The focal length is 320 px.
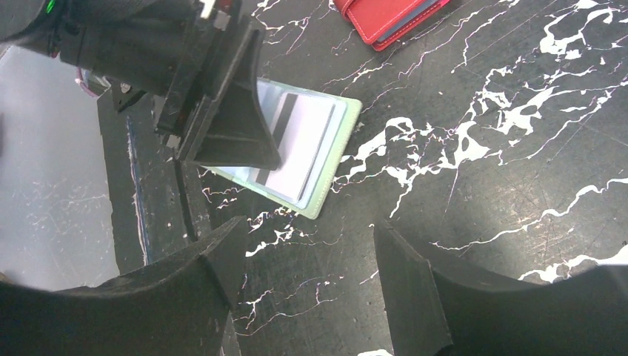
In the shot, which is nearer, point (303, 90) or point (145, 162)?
point (303, 90)

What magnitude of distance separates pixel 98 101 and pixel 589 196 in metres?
0.57

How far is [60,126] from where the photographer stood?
1.704ft

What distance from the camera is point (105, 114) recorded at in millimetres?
457

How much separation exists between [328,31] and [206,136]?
158mm

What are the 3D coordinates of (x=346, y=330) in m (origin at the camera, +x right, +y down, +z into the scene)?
(0.024, 0.111, 0.238)

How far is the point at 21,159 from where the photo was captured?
573 millimetres

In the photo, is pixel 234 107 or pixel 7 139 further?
pixel 7 139

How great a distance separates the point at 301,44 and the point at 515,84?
186mm

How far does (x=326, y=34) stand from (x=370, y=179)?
144 mm

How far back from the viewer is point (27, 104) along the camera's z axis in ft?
1.98

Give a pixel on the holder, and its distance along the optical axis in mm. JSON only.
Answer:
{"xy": [329, 182], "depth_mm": 263}

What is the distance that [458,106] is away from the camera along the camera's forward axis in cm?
22.8

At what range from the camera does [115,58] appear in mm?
179

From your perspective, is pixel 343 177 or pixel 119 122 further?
pixel 119 122

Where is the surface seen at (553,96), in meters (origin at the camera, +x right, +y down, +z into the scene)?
(0.151, -0.054, 0.201)

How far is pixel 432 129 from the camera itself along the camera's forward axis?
0.23 meters

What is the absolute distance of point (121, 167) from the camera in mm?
413
